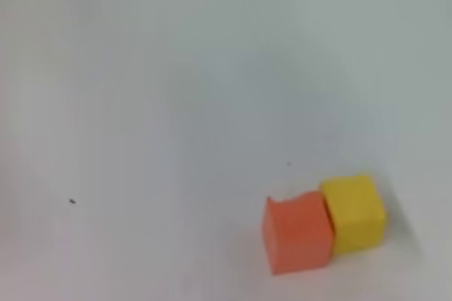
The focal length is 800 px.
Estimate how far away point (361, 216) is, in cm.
53.6
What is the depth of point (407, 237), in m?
0.576
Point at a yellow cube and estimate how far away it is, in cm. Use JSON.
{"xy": [355, 205], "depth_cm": 54.2}
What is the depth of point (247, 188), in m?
0.585
